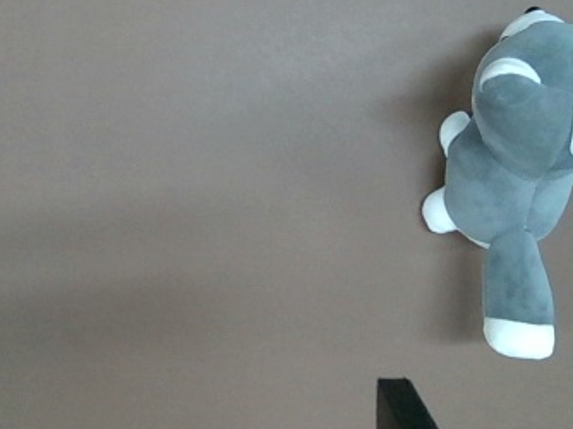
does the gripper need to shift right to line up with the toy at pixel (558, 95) yes
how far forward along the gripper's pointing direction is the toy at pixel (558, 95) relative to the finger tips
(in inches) Along where the gripper points, the separation between its tips and the toy at pixel (558, 95) is 12.0 in.
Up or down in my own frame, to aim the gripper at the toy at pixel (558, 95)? To aim directly at the toy at pixel (558, 95), the end effector must shift, in its own frame, up.
